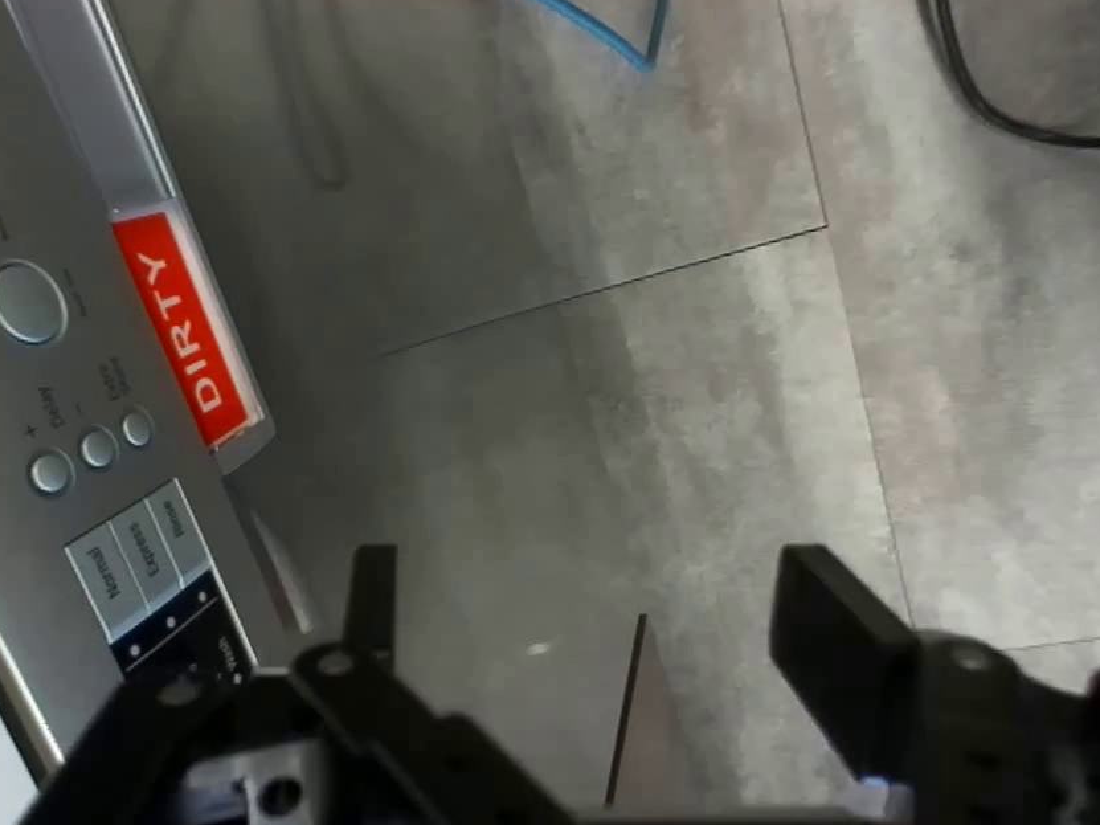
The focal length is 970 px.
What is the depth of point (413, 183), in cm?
94.3
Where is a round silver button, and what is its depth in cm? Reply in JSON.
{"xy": [94, 442], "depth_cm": 26.0}
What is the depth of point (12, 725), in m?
0.24
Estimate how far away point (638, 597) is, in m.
1.06
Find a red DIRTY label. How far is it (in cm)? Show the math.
Position in the image: (147, 241)
Edge pixels: (138, 218), (227, 437)
Apparent span = sqrt((227 - 138)^2 + (437 - 218)^2) = 236 px
Physical span ≈ 7.6 cm
Depth = focal length * physical span / apparent span = 970 * 7.6 / 236 = 31.2 cm
